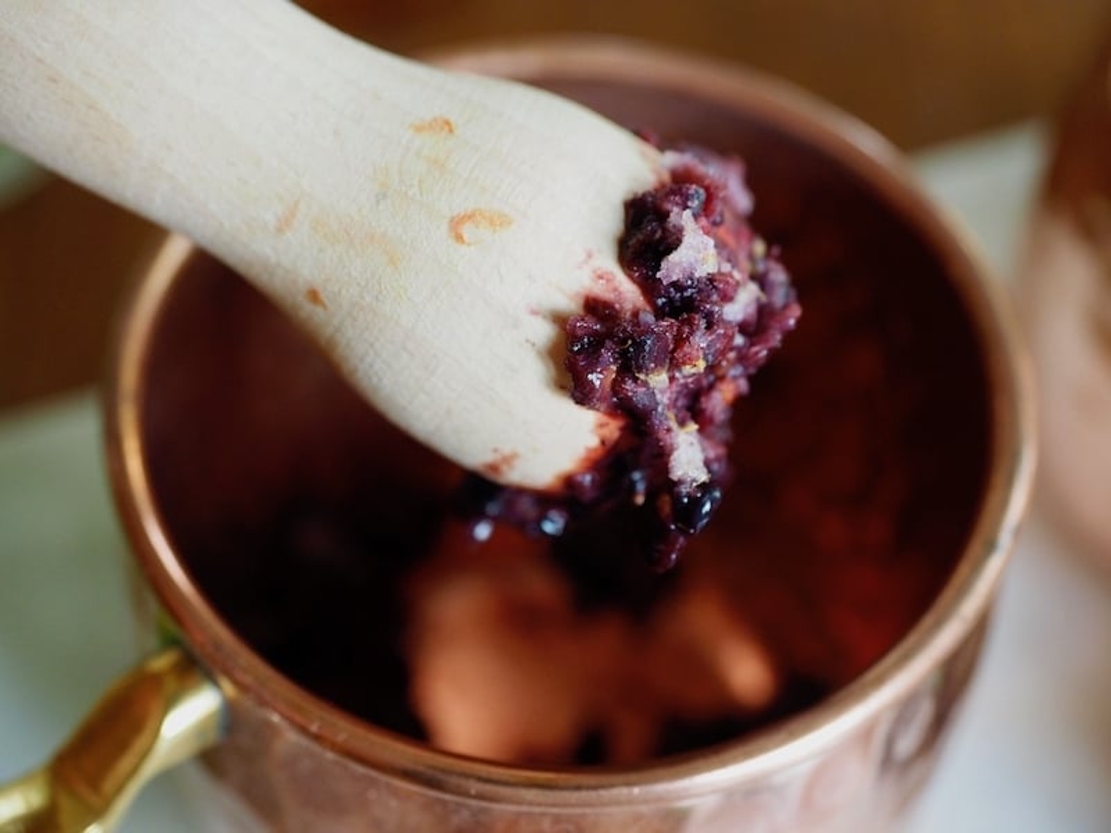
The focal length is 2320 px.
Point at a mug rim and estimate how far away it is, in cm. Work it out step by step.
Position in the image: (715, 758)
Endpoints: (188, 640), (1014, 328)
Apparent size = √((1014 - 188)² + (640 - 328)²) = 883 px
Physical size ≈ 8.0 cm
Distance = focal length × physical size / apparent size = 2320 × 8.0 / 883 = 21.0 cm
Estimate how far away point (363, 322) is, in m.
0.19
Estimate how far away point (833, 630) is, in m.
0.26
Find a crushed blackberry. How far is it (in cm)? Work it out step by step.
Position in the image: (668, 358)
Endpoints: (560, 533), (739, 163)
Apparent size = √((739 - 560)² + (533 - 163)²) = 411 px
Physical size ≈ 3.4 cm
Distance = focal length × physical size / apparent size = 2320 × 3.4 / 411 = 19.2 cm
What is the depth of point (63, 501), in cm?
26.1
